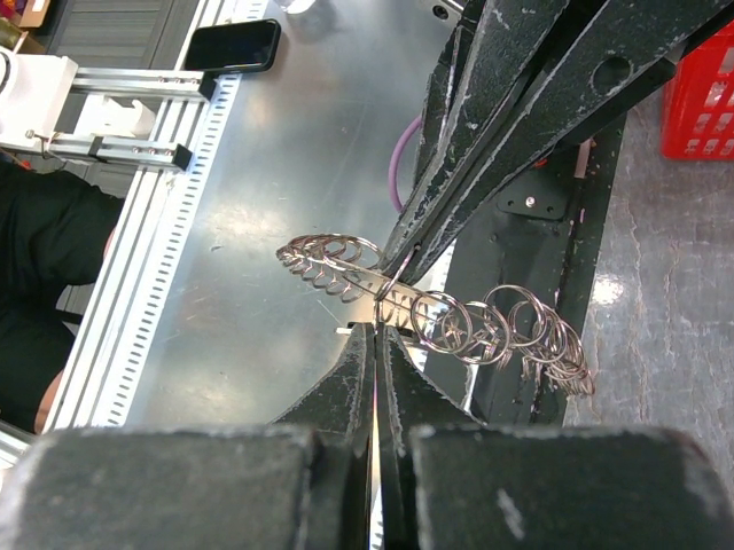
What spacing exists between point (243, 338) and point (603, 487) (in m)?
0.589

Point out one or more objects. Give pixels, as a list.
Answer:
- keyring (449, 321)

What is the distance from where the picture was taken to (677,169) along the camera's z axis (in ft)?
1.555

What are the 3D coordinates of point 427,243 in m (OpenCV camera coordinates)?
(0.018, -0.009, 0.145)

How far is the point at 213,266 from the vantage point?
2.073ft

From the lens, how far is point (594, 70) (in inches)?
4.43

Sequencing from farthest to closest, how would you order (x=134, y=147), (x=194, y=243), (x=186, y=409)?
(x=134, y=147) > (x=194, y=243) > (x=186, y=409)

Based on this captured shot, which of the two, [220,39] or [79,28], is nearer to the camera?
[220,39]

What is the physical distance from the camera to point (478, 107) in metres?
0.125

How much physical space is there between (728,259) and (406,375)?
47.1 centimetres

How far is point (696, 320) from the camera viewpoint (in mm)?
439

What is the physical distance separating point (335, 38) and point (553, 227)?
1.263 ft

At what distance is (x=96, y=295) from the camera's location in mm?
687

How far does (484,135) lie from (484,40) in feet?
0.075

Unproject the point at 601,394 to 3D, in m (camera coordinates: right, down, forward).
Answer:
(0.219, 0.112, 0.452)

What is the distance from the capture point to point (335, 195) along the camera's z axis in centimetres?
59.6

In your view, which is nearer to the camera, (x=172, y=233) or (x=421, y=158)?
(x=421, y=158)

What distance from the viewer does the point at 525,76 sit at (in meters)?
0.119
